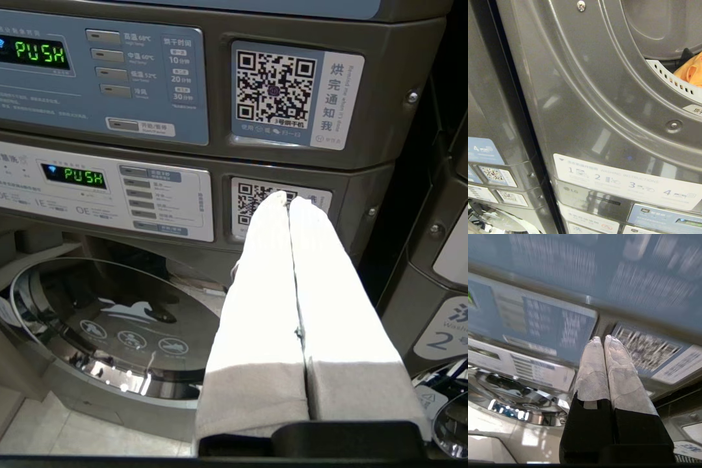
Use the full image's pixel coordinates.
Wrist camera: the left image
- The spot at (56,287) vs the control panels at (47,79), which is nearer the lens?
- The control panels at (47,79).
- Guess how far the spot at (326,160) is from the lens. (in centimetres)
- 37.7 cm.
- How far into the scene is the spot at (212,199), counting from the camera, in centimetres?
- 43.7 cm.
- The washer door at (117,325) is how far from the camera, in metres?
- 0.724 m.
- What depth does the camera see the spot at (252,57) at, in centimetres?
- 32.1 cm.
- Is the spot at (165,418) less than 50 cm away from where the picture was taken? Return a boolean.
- False
